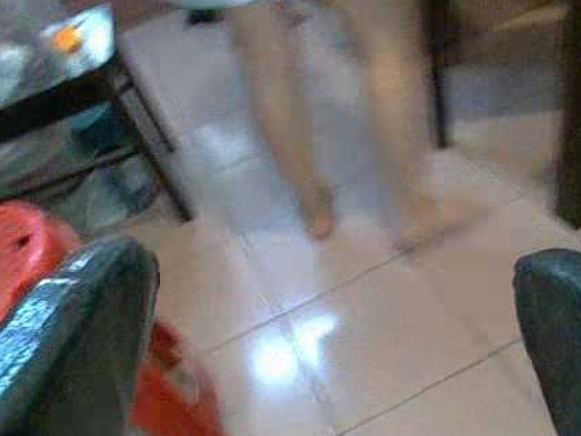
[request] How far back from the lens is pixel (152, 388)?
A. 6832 mm
B. 728 mm
C. 3240 mm
D. 1536 mm
[reply] B
[request] Pixel (521, 319) or pixel (32, 114), farther from camera?
A. pixel (32, 114)
B. pixel (521, 319)
[reply] A
[request] Tell me how far into the scene pixel (423, 302) sits, measured from the camera.
A. 965 mm
B. 4600 mm
C. 2107 mm
D. 442 mm
[reply] A
[request] Q: distance between pixel (257, 424) and pixel (152, 388)?
A. 244 mm
B. 156 mm
C. 382 mm
D. 599 mm
[reply] A
